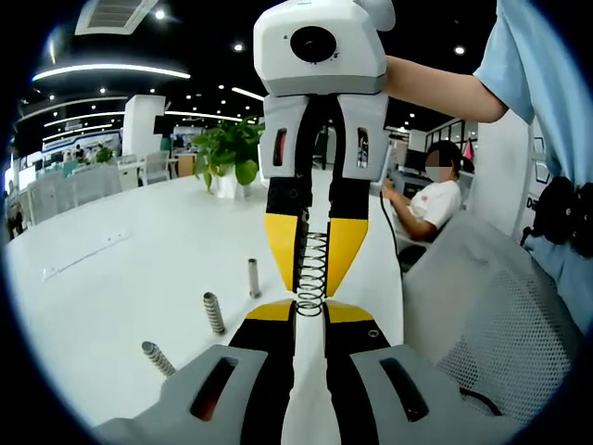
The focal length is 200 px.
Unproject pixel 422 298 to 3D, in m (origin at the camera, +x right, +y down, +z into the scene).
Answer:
(0.170, 0.120, 0.231)

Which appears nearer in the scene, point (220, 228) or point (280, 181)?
point (280, 181)

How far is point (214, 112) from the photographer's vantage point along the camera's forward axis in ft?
17.01

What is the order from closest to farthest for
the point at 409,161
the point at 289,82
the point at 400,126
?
the point at 289,82 < the point at 409,161 < the point at 400,126

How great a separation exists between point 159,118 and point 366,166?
13.546ft

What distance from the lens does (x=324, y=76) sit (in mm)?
89

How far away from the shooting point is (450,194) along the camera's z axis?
78.3 cm

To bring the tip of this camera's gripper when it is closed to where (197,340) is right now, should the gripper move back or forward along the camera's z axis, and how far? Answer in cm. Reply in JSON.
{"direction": "forward", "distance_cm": 4.3}

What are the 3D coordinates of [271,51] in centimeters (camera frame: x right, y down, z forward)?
(-1.8, -9.0, 7.8)

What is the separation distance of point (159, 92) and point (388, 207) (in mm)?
6072

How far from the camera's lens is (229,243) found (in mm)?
378

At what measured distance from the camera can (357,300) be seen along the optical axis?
253 mm

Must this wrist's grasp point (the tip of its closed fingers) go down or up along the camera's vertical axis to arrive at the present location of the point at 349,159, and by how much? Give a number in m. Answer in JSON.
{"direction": "up", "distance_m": 0.090}

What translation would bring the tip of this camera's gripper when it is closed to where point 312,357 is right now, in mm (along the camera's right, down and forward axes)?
(4, 87, 49)

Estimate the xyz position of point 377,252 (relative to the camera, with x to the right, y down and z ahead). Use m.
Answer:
(0.154, 0.076, 0.394)

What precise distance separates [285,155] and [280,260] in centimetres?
6.1

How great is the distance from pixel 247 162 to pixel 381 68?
58.2 centimetres

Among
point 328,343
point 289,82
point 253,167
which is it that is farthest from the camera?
point 253,167

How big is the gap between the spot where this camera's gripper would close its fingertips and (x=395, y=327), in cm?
16.3

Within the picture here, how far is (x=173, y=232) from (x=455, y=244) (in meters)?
0.55

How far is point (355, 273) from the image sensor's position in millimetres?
321

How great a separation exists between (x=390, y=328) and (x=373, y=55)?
10.62 inches

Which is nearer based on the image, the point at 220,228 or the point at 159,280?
the point at 159,280

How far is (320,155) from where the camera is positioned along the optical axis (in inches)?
73.74

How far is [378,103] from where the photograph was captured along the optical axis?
0.329ft

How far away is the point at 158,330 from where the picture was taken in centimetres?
15.2

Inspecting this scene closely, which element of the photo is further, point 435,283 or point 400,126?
point 400,126
